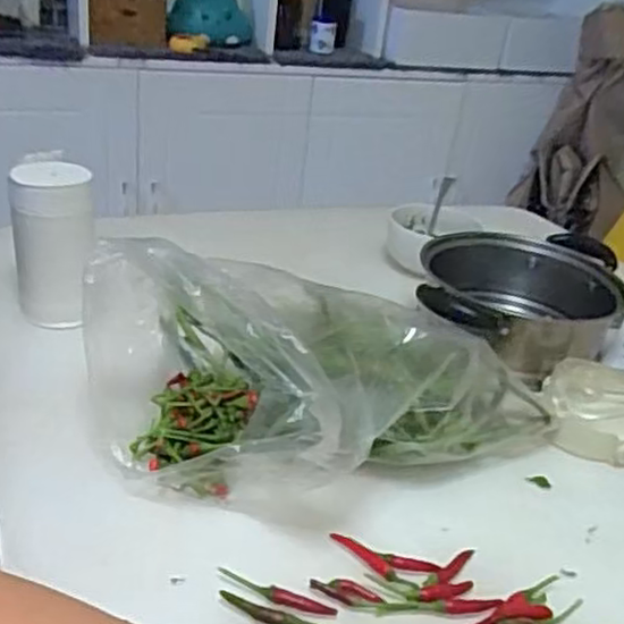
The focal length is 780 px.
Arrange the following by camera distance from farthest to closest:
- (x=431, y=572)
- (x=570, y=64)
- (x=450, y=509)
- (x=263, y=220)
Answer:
(x=570, y=64), (x=263, y=220), (x=450, y=509), (x=431, y=572)

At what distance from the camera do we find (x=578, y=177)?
1965mm

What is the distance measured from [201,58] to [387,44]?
44.7cm

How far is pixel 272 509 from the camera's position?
524 mm

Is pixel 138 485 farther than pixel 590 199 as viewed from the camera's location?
No

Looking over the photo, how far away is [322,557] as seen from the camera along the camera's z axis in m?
0.485

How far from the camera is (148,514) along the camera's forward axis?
509mm

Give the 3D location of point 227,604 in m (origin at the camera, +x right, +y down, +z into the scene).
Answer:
(-0.049, 0.171, 0.445)

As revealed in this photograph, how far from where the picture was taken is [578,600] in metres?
0.484

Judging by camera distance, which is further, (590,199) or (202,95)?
(590,199)

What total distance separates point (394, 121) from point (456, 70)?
7.61 inches

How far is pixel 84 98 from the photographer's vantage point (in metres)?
1.560

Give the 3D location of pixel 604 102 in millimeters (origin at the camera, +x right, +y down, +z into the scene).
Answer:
(679, -482, 1889)

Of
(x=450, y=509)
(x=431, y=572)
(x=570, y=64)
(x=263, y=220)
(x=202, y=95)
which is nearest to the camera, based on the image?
(x=431, y=572)

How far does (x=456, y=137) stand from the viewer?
1.959 m

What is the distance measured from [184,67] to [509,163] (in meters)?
0.836

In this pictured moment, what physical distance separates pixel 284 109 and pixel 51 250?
3.815 feet

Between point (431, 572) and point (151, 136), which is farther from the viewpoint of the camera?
point (151, 136)

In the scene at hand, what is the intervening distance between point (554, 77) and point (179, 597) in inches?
70.52

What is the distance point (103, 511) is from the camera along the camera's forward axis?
1.665 ft

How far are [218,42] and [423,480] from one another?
52.64 inches

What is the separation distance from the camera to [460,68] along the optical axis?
1.924 metres

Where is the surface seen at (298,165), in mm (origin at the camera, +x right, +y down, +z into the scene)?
(-31, -328, 1807)
